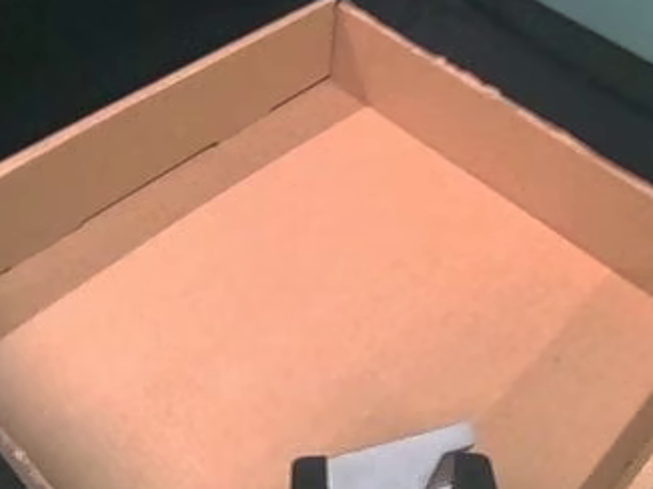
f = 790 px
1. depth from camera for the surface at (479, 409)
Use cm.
25.1 cm from the camera.
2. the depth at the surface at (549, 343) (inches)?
Roughly 10.6 in.
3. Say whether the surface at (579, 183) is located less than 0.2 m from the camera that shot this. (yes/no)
No
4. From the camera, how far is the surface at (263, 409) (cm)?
The camera is 24.4 cm from the surface at (263, 409).
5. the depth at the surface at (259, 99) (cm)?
32.1 cm from the camera.
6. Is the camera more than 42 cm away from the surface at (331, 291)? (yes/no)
No
